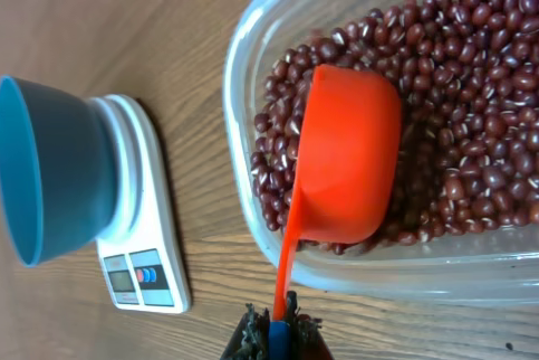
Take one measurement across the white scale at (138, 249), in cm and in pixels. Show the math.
Real span ≈ 21.1 cm
Opposite edges: (108, 95), (151, 311)
Span in pixels = √((151 - 108)² + (311 - 95)²) = 220 px
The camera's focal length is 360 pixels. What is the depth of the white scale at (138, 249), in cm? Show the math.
Depth = focal length × real span / span in pixels = 360 × 21.1 / 220 = 34.5 cm
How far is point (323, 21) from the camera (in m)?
0.142
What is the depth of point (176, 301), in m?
0.319
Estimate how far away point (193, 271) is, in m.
0.324
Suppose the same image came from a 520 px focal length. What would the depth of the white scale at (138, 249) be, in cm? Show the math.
Depth = focal length × real span / span in pixels = 520 × 21.1 / 220 = 49.9 cm
